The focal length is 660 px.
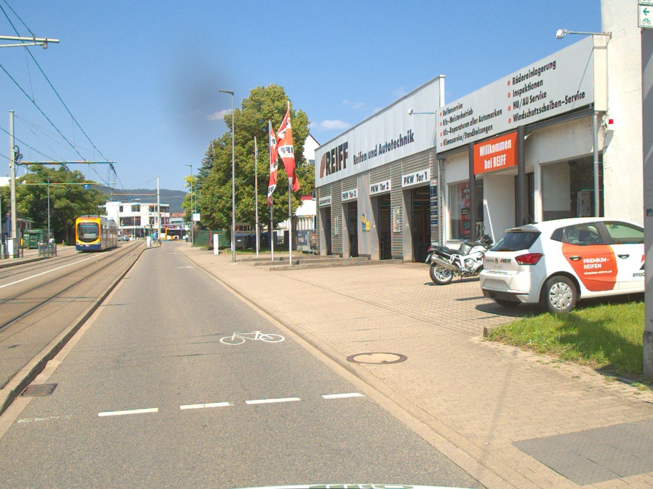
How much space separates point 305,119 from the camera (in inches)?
2016

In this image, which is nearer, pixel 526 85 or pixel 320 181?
pixel 526 85

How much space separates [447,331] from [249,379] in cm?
369

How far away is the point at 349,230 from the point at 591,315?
1135 inches

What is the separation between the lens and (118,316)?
13.5 meters

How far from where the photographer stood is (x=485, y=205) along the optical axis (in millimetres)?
21324

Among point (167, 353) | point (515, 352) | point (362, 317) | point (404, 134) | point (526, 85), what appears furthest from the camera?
point (404, 134)

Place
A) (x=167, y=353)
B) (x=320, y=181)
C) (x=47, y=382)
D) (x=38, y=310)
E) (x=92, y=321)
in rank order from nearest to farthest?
1. (x=47, y=382)
2. (x=167, y=353)
3. (x=92, y=321)
4. (x=38, y=310)
5. (x=320, y=181)

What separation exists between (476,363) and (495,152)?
13485mm

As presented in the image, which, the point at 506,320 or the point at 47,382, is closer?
the point at 47,382

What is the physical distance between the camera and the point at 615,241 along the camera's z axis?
10173 mm

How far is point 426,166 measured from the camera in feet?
85.3

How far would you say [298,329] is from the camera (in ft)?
35.2

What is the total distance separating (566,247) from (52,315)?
9548 millimetres

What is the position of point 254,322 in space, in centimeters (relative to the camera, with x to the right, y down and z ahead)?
(-130, 135, 1195)

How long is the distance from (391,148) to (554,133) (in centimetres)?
1223

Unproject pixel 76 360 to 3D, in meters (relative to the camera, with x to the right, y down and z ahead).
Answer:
(-3.25, 1.45, 8.60)

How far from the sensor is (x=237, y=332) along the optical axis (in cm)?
1070

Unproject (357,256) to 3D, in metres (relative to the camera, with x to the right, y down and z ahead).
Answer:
(1.57, 0.58, 33.58)

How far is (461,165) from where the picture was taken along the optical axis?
23.1m

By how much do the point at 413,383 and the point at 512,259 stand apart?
15.0ft

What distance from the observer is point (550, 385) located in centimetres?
637

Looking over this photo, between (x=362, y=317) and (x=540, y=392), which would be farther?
(x=362, y=317)
